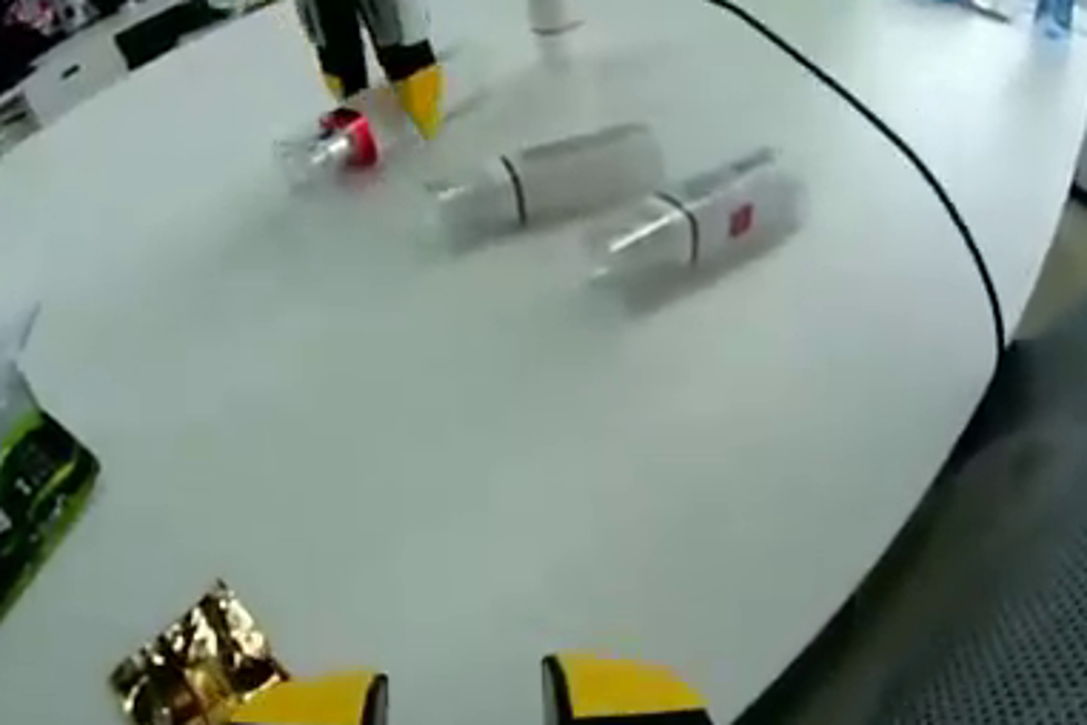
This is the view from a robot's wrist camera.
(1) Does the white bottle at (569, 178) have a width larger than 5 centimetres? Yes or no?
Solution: No
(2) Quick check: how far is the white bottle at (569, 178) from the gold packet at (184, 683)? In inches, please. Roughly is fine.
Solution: 11 inches
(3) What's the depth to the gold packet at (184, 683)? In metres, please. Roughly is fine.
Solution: 0.17 metres
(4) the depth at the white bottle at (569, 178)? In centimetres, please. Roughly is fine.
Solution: 28 centimetres
